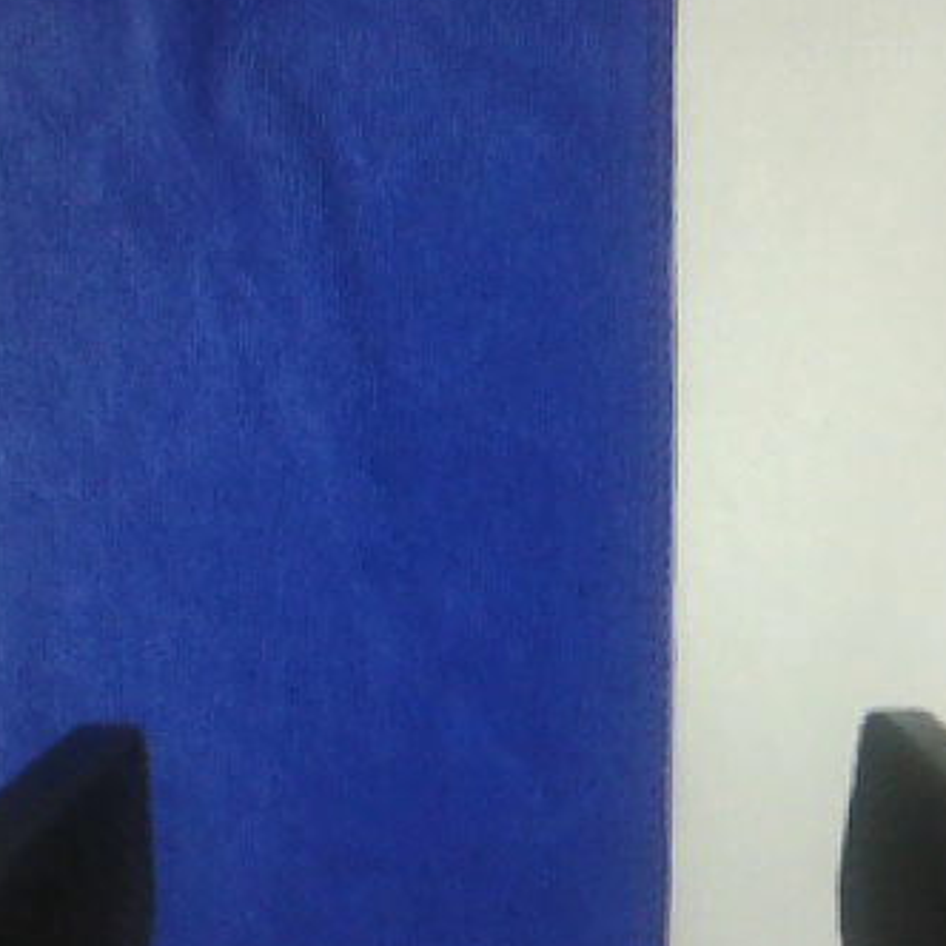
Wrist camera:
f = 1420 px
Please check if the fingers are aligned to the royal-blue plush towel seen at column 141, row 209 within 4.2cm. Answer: no
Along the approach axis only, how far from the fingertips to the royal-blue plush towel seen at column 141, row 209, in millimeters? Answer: 225mm
